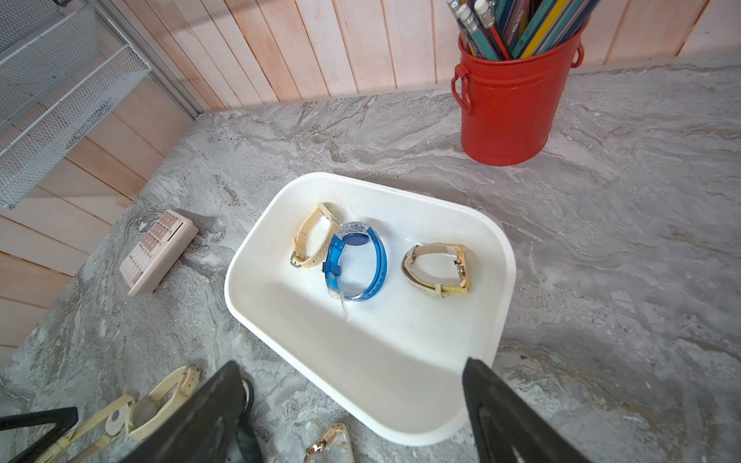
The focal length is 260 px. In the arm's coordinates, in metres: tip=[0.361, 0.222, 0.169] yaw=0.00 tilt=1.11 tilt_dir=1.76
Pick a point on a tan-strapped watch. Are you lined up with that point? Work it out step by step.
Tan-strapped watch: at (438, 290)
Where the gripper would land if it went straight down: (419, 402)
Error right in the image ≈ 0.028 m
Error up in the image ≈ 0.080 m
Image right, in the arm's axes = (cos(yaw), sin(yaw)) = (cos(0.00), sin(0.00)) = (1.000, 0.000)
Image up, in the arm's axes = (-sin(yaw), cos(yaw)) = (0.000, 1.000)
Move = error right * image right + error up * image up = 0.028 * (1.000, 0.000) + 0.080 * (0.000, 1.000) = (0.028, 0.080) m
New position = tip + move = (0.361, 0.222) + (0.028, 0.080) = (0.389, 0.302) m
Length of the move = sqrt(0.028^2 + 0.080^2) = 0.085 m
Lined up (within 0.02 m)? 0.085 >= 0.02, so no
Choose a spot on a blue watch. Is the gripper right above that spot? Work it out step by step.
Blue watch: at (353, 234)
Where the gripper would land if it went straight down: (419, 402)
Error right in the image ≈ -0.049 m
Error up in the image ≈ 0.144 m
Image right, in the arm's axes = (cos(yaw), sin(yaw)) = (cos(0.00), sin(0.00)) = (1.000, 0.000)
Image up, in the arm's axes = (-sin(yaw), cos(yaw)) = (0.000, 1.000)
Move = error right * image right + error up * image up = -0.049 * (1.000, 0.000) + 0.144 * (0.000, 1.000) = (-0.049, 0.144) m
New position = tip + move = (0.361, 0.222) + (-0.049, 0.144) = (0.312, 0.366) m
Length of the move = sqrt((-0.049)^2 + 0.144^2) = 0.152 m
Lined up (within 0.02 m)? 0.152 >= 0.02, so no
